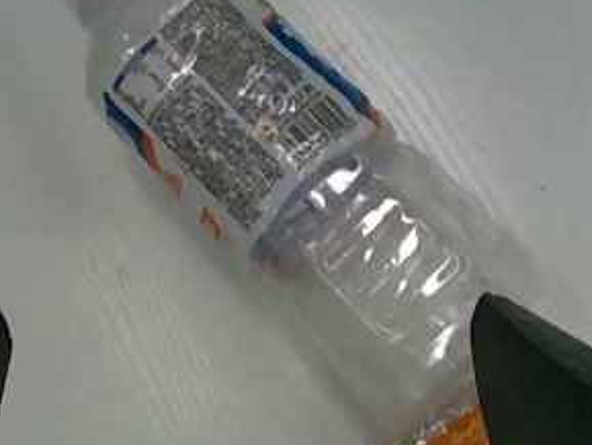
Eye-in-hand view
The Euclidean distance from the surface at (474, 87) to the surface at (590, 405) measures 21.2 cm.
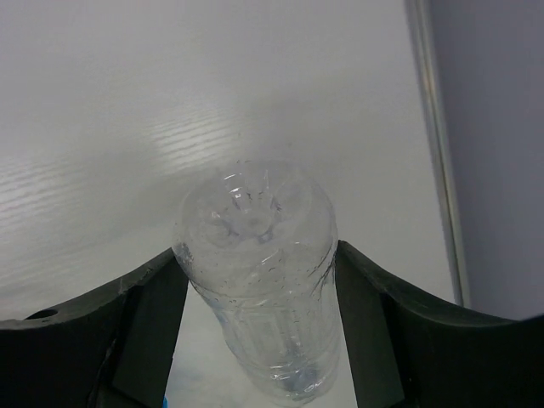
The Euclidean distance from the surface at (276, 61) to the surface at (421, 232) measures 21.5 cm.
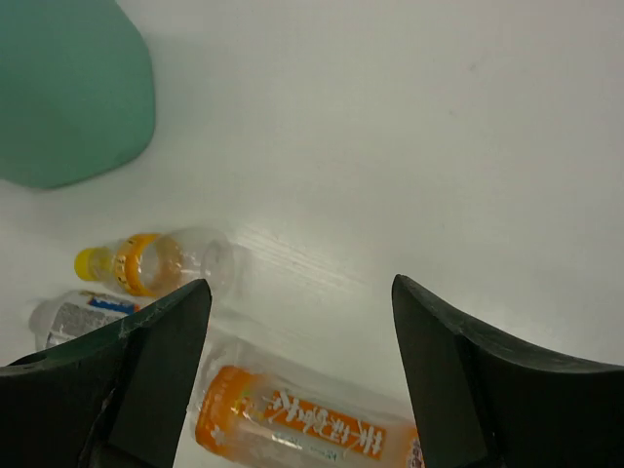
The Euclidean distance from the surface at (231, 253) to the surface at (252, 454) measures 16.9 cm.
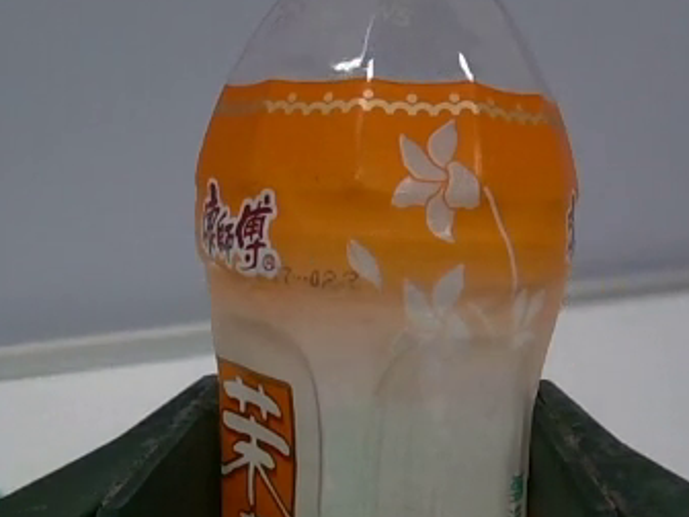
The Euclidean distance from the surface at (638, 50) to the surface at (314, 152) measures 63.1 cm.
